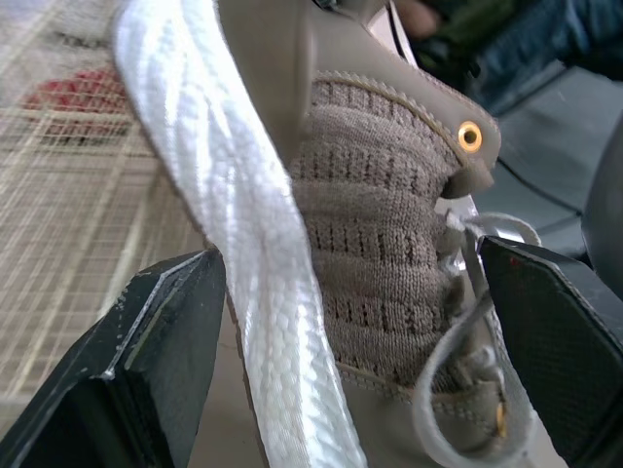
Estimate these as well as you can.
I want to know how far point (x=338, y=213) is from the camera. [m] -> 0.110 meters
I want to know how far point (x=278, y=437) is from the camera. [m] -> 0.098 meters
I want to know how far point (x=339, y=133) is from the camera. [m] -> 0.112 meters
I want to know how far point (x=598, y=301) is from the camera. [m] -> 0.065 meters
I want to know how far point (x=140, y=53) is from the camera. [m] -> 0.122 meters
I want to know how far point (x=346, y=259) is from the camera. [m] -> 0.109 meters
